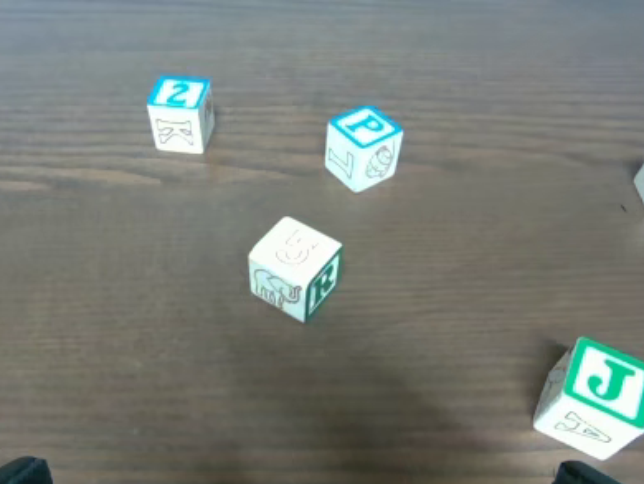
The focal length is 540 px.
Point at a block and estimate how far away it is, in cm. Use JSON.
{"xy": [595, 403], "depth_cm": 19.1}
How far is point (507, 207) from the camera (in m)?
0.29
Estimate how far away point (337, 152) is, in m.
0.29
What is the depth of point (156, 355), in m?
0.23
